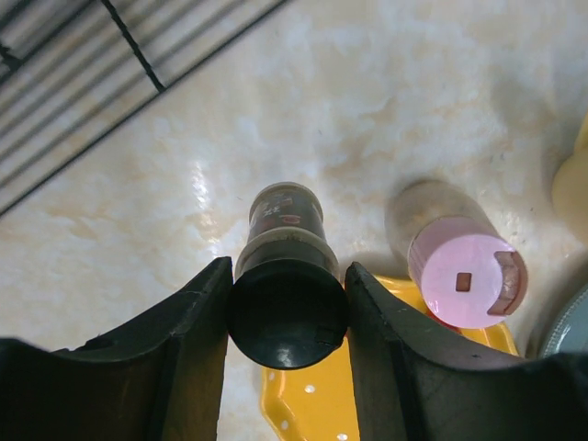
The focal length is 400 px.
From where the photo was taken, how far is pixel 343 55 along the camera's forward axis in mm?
265

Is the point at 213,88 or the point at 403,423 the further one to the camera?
the point at 213,88

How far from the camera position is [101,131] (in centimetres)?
30.0

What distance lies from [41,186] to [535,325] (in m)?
0.40

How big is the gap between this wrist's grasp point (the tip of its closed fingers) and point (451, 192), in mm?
152

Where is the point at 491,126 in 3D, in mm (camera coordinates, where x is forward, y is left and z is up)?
(263, -130, 62)

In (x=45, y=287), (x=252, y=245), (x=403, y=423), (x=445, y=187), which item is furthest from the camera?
(x=45, y=287)

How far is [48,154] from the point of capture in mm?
311

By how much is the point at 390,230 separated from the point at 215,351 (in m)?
0.19

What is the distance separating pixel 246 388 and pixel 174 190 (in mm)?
178

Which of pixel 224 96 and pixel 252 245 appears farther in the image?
pixel 224 96

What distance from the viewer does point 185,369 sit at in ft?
0.26

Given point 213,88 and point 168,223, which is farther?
point 168,223

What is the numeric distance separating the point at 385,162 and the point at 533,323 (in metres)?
0.16

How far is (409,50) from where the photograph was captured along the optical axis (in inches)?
10.18

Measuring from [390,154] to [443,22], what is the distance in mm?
88

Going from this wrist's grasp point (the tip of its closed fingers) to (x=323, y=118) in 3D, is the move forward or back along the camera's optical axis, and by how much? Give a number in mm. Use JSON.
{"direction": "forward", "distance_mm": 127}

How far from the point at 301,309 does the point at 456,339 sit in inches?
2.19

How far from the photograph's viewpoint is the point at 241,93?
28.0cm

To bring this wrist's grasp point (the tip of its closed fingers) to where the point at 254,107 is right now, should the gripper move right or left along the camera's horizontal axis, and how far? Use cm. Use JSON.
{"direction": "left", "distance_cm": 2.5}

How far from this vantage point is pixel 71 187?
12.46 inches

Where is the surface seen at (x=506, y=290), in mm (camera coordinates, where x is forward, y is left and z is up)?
(179, -96, -32)

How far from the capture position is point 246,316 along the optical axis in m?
0.13

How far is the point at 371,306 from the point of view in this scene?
0.10 meters

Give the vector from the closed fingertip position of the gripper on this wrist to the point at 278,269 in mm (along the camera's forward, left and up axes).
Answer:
(-24, 2, 4)

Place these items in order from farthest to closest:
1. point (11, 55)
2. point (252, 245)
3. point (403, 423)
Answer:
1. point (11, 55)
2. point (252, 245)
3. point (403, 423)

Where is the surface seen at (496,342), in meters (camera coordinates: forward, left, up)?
(0.277, -0.141, -0.085)
